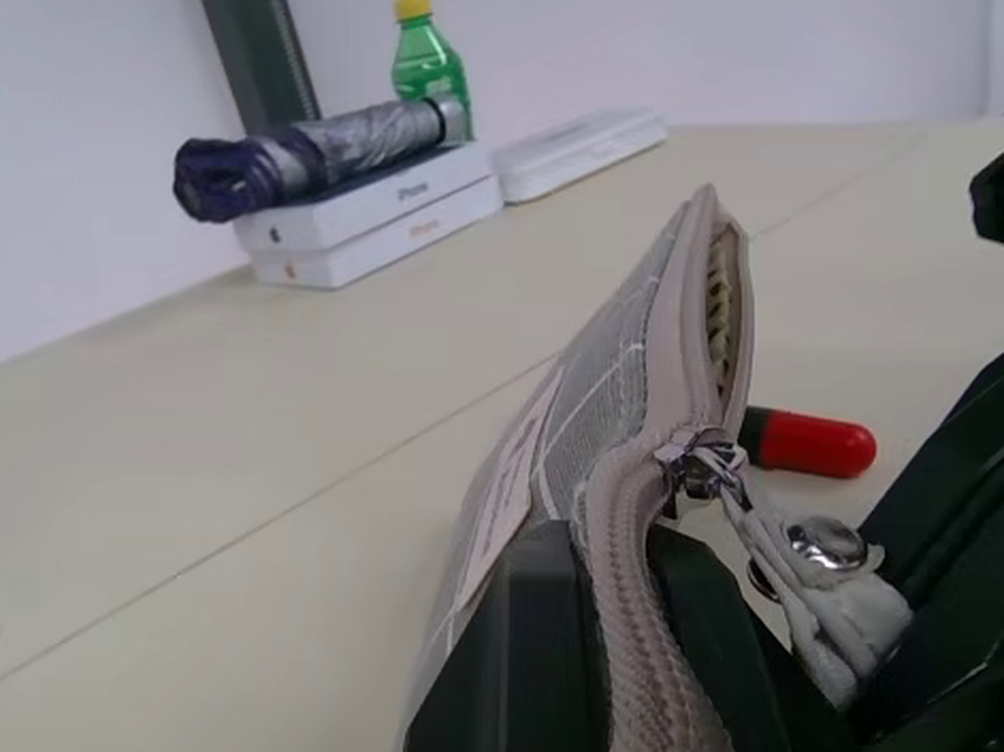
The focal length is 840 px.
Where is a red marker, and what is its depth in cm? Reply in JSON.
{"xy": [781, 439], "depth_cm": 26.0}
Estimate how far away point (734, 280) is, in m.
0.125
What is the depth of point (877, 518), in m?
0.084
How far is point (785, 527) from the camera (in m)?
0.086
